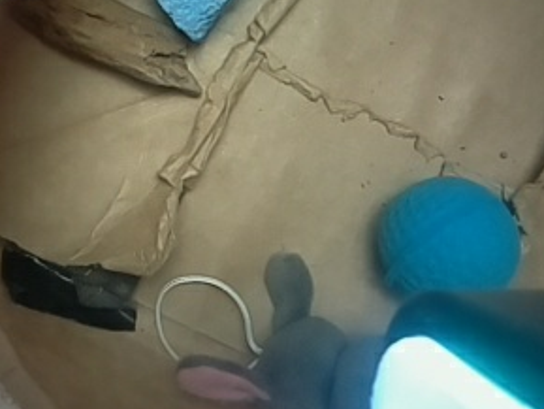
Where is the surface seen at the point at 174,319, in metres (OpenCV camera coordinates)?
(-0.033, 0.040, 0.216)

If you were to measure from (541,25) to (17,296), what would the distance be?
20.0 centimetres

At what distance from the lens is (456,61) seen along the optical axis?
0.737 feet

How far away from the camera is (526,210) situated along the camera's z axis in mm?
232

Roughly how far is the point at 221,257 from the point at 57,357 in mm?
64

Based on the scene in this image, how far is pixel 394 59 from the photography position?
0.221m

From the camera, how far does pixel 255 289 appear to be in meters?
0.220

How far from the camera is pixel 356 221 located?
0.224m

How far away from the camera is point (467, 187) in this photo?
0.686 ft

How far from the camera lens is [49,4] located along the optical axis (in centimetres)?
18.8

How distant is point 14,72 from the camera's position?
0.648 ft

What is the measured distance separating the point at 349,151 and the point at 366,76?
26 mm

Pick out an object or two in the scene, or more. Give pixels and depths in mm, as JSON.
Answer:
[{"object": "teal ball", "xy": [448, 236], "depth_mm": 203}, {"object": "small grey stuffed mouse", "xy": [290, 362], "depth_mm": 203}, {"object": "wood chip", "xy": [104, 31], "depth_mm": 189}]

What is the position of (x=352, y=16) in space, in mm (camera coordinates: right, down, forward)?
(28, -64, 216)

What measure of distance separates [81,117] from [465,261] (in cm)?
12.8
